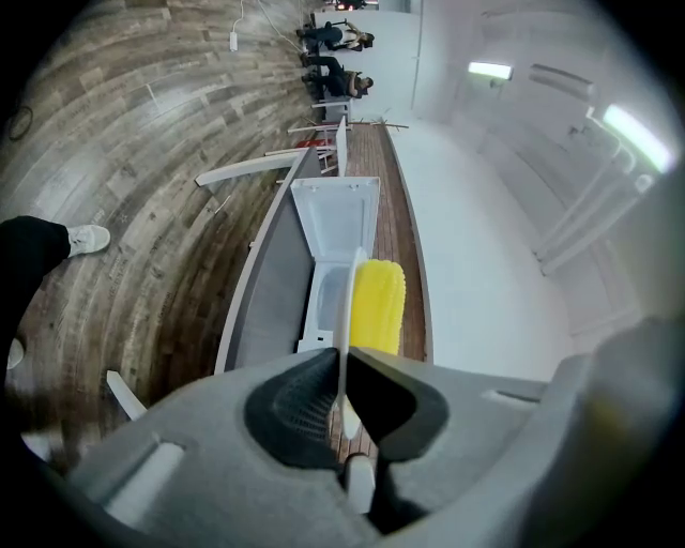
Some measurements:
camera to the corn at [377, 307] distance pls Approximately 0.140 m
What's the camera's distance to the surface at [237, 304]? Approximately 0.301 m
Distance of the surface at [223, 343] from camera < 0.19 m? Write 1 for yes and 0 for no. 0
Report the depth value at the surface at [290, 337]. Approximately 0.499 m
